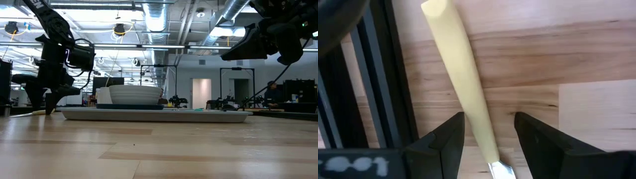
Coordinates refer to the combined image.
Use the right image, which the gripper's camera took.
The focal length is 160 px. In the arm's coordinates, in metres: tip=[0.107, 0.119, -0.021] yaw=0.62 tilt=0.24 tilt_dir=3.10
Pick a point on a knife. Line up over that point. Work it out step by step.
Knife: pixel (462, 84)
Spot straight below the gripper: (492, 119)
Error right in the image ~ -0.018 m
Error up in the image ~ 0.025 m
Image right, in the arm's axes = (cos(yaw), sin(yaw)) = (cos(0.62), sin(0.62)) = (0.814, 0.581)
Image up, in the arm's axes = (-sin(yaw), cos(yaw)) = (-0.581, 0.814)
Move = error right * image right + error up * image up = -0.018 * (0.814, 0.581) + 0.025 * (-0.581, 0.814) = (-0.029, 0.010) m
Target = tip + move = (0.107, 0.119) + (-0.029, 0.010) = (0.078, 0.129) m
Length of the move = sqrt((-0.029)**2 + 0.010**2) = 0.031 m
Already lined up (within 0.02 m)? 0.031 >= 0.02, so no
